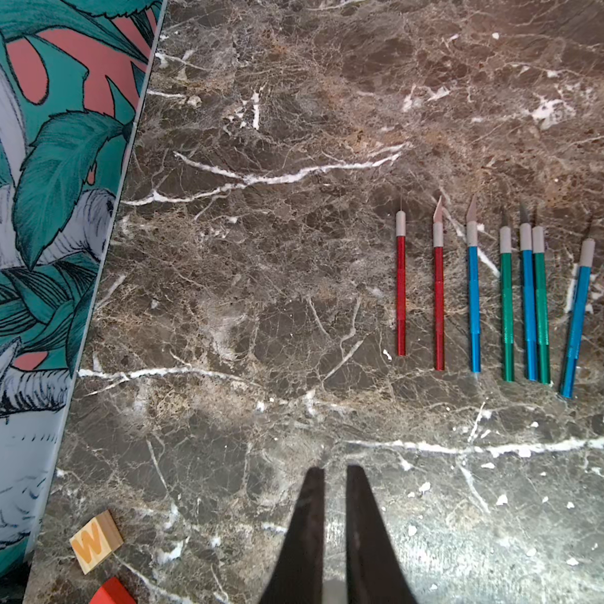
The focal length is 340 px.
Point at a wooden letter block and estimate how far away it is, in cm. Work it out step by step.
Pixel: (96, 539)
Opposite edges: (83, 526), (107, 555)
Size in pixels = sqrt((107 - 83)^2 + (555 - 526)^2) = 38 px
True size: about 3.0 cm
Depth = focal length * true size / size in pixels = 340 * 3.0 / 38 = 26.8 cm
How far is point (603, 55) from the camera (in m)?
0.29
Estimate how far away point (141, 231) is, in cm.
33.9
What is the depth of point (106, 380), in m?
0.32
